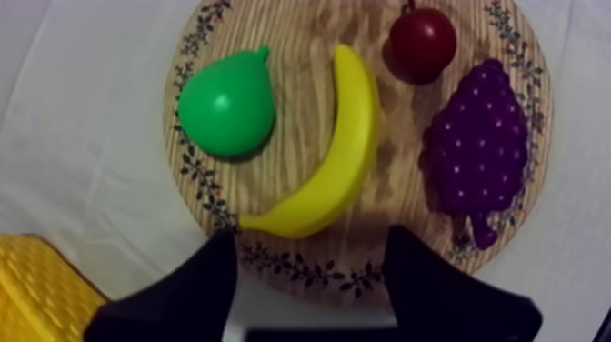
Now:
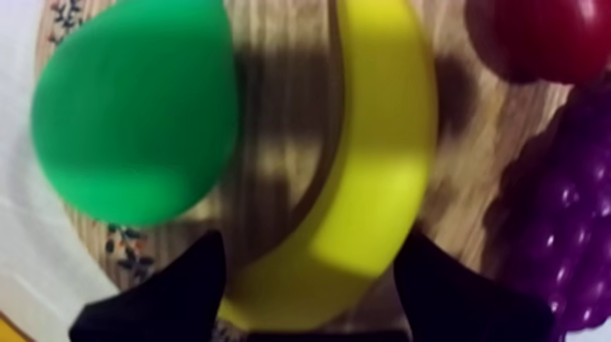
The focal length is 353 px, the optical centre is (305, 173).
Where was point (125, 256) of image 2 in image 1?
[208, 201]
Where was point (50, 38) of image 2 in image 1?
[174, 84]
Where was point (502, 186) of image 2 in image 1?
[424, 142]
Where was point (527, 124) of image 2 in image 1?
[432, 105]
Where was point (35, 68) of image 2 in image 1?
[164, 98]
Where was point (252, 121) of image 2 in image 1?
[280, 121]
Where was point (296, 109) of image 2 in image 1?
[302, 113]
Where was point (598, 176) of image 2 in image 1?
[462, 108]
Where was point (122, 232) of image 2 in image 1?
[208, 186]
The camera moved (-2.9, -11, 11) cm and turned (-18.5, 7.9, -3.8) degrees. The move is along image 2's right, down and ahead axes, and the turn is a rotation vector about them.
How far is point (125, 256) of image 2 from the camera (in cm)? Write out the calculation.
Match in image 1: (208, 201)
Lens distortion: too large to triangulate
Depth by eye ≈ 14.4 cm
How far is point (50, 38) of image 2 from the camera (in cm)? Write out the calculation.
Match in image 1: (174, 84)
Lens distortion: too large to triangulate
Depth by eye ≈ 11.3 cm
